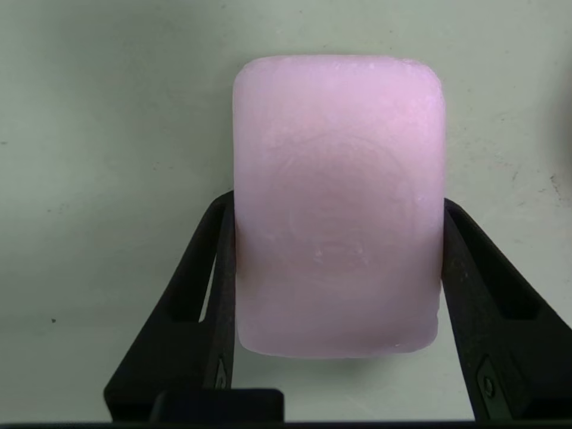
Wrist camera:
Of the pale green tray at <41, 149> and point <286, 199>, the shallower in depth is point <286, 199>.
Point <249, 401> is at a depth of 2.6 inches.
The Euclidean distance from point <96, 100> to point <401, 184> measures 4.2 inches.
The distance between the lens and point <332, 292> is 4.5 inches.
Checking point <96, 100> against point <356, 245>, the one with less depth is point <356, 245>.
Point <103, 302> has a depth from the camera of 5.5 inches.
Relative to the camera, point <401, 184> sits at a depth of 4.3 inches.
